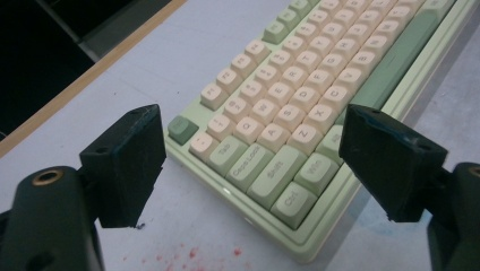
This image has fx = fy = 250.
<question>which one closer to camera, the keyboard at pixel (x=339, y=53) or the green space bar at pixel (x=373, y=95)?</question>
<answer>green space bar</answer>
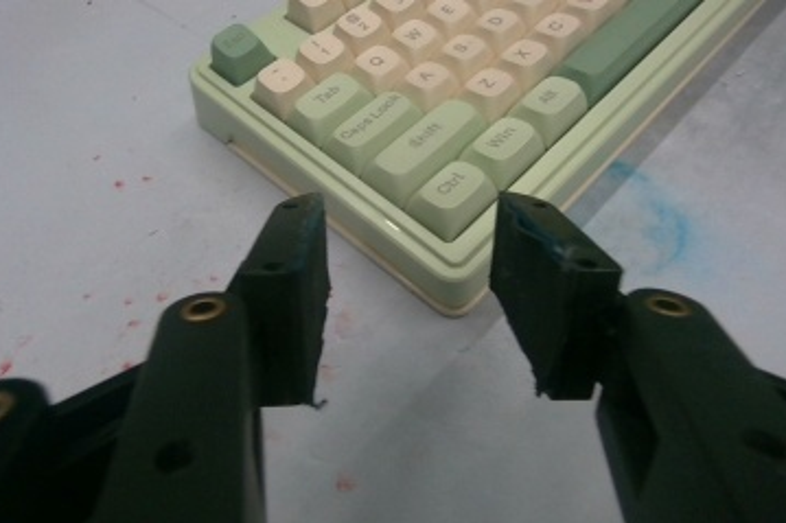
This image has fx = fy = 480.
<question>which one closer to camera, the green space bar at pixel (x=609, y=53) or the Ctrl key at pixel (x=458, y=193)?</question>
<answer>Ctrl key</answer>
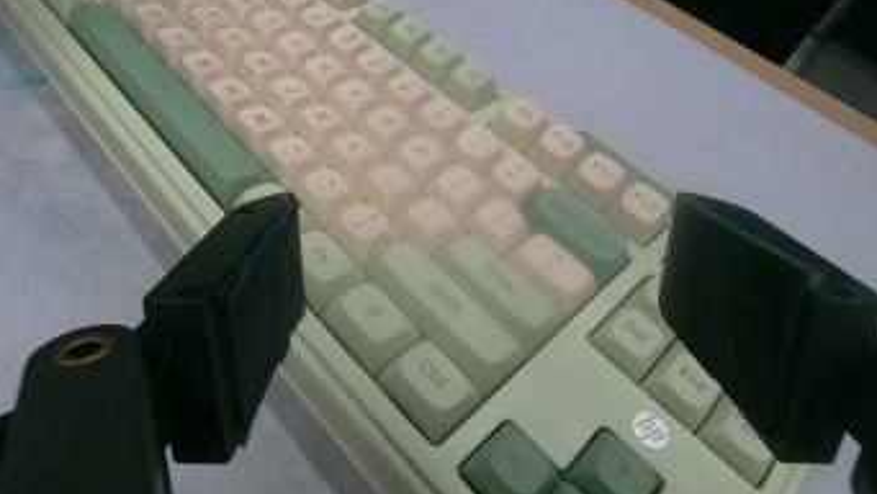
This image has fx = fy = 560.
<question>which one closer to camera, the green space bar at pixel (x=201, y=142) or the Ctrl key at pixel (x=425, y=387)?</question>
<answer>Ctrl key</answer>
